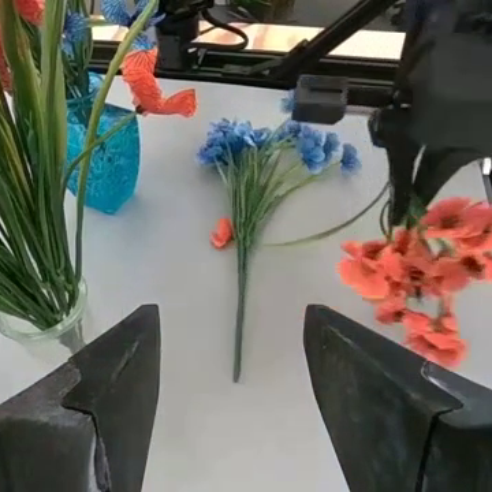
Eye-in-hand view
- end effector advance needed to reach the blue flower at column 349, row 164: 36.0 cm
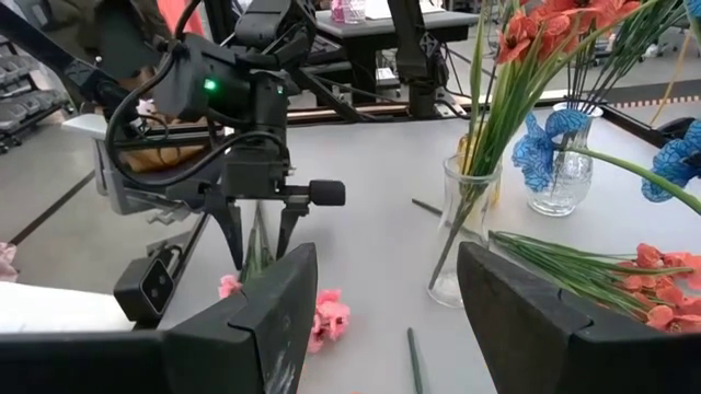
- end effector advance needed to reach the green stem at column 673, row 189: 2.9 cm
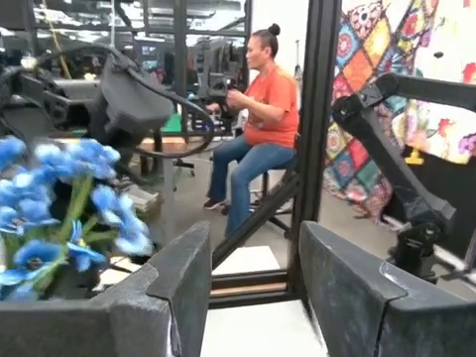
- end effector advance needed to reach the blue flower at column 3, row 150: 11.2 cm
